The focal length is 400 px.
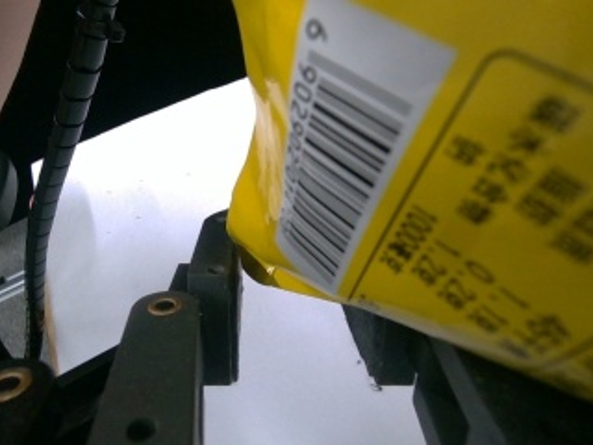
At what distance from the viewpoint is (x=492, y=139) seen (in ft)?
0.142

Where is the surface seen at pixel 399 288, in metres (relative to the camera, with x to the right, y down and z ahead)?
(0.015, 0.010, 0.063)

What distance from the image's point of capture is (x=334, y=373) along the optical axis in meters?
0.196

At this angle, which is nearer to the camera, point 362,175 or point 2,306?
point 362,175

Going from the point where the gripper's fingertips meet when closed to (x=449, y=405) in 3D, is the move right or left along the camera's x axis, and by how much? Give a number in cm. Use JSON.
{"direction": "right", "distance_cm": 2.8}

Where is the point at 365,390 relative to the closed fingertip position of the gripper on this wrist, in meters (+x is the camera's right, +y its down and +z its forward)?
(0.034, 0.071, 0.077)

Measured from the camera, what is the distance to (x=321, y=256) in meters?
0.070

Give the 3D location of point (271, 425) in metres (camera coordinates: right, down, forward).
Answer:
(-0.012, 0.093, 0.183)

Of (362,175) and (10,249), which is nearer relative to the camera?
(362,175)

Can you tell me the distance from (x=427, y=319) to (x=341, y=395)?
14.2 centimetres

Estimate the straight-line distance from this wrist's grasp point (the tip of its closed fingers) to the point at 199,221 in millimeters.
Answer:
172

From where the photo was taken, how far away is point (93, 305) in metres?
0.237

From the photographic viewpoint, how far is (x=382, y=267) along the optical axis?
62mm

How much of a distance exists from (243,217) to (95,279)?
0.671 ft

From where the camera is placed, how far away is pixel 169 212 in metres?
0.281

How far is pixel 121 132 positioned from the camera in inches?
14.11

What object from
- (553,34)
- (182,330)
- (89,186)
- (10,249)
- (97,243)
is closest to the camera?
(553,34)

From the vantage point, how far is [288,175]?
0.065m

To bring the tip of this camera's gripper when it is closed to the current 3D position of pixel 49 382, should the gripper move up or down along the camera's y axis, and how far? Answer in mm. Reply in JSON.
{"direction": "down", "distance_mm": 17}

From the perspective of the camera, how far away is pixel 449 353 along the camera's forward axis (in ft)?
0.217

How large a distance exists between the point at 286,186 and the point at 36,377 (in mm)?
48

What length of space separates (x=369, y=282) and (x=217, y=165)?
0.259 meters

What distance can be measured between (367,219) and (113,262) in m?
0.240

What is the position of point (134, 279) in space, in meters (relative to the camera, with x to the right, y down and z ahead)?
(-0.103, 0.036, 0.246)

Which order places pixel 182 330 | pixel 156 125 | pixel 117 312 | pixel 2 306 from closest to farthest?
pixel 182 330 < pixel 117 312 < pixel 156 125 < pixel 2 306

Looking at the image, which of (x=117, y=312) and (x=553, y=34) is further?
(x=117, y=312)
